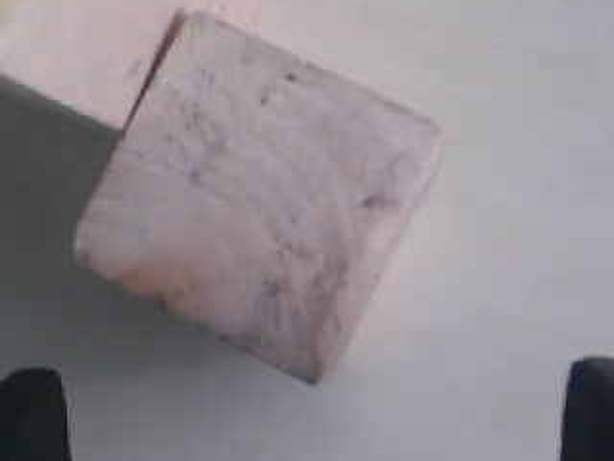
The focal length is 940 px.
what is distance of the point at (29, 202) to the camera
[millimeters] 174 millimeters.
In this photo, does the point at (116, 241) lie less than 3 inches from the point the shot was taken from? No.
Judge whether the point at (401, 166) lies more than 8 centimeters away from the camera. Yes.
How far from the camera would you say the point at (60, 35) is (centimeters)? 10.3 centimeters.
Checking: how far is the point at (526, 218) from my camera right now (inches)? 6.3 inches.
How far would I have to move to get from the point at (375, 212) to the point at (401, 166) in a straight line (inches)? 0.3 inches.
